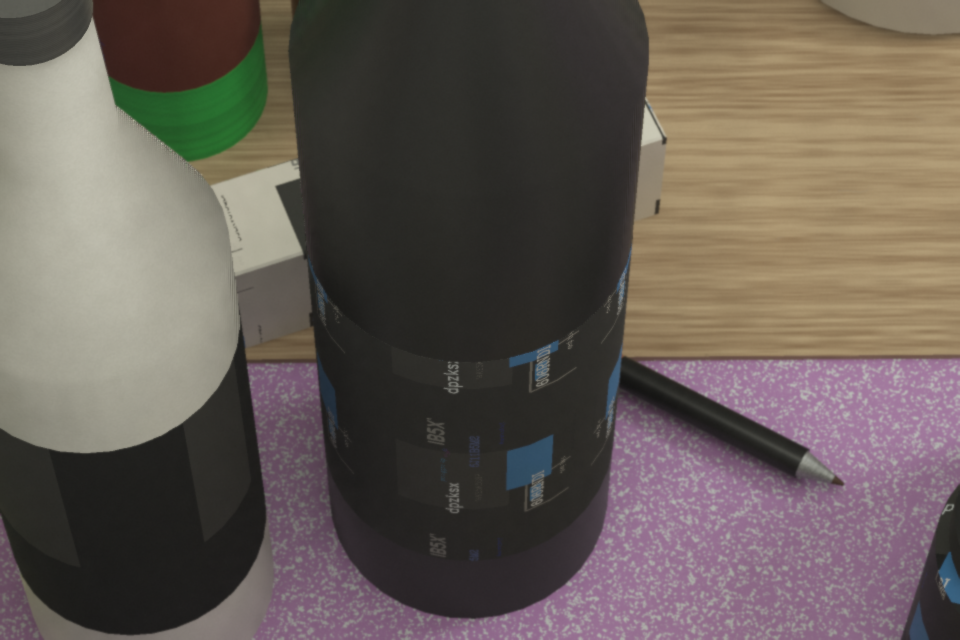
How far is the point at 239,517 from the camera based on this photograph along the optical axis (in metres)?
0.77

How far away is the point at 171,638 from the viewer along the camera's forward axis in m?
0.80

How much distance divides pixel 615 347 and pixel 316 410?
0.15 m

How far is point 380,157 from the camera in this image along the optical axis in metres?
0.64

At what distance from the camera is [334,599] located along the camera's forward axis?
0.84m

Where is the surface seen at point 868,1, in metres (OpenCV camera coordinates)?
(0.134, -0.110, 0.944)

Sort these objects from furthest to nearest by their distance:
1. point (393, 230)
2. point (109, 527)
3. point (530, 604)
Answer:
point (530, 604) → point (109, 527) → point (393, 230)

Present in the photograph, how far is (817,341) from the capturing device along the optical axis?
890 mm

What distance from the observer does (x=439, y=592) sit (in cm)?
82.7

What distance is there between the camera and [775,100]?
37.03 inches

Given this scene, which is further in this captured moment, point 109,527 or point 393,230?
point 109,527

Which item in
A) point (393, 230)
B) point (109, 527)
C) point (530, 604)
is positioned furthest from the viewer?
point (530, 604)

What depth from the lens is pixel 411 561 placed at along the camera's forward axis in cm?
81.5

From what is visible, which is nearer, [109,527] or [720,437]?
[109,527]

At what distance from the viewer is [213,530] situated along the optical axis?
2.500 feet

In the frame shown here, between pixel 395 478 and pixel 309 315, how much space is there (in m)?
0.12

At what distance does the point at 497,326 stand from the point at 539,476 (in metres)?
0.09

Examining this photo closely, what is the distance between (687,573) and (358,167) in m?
0.25

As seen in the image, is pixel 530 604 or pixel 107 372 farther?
pixel 530 604

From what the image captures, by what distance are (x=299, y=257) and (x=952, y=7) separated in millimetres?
250

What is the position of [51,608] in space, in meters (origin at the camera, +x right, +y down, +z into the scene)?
(-0.125, 0.084, 0.796)

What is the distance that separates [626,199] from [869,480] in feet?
0.70

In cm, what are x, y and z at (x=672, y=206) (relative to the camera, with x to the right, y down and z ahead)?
(6.5, -3.8, 91.8)
